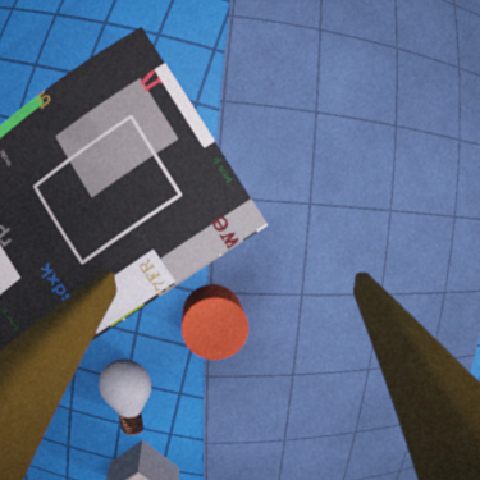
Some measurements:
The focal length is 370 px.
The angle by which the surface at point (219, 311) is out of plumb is 90°.
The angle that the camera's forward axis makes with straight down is 11°.
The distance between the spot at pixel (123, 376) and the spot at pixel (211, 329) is 0.055 metres.
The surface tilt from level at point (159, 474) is 90°.
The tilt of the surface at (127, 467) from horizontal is 90°.
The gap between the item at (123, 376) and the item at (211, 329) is 0.032 metres.
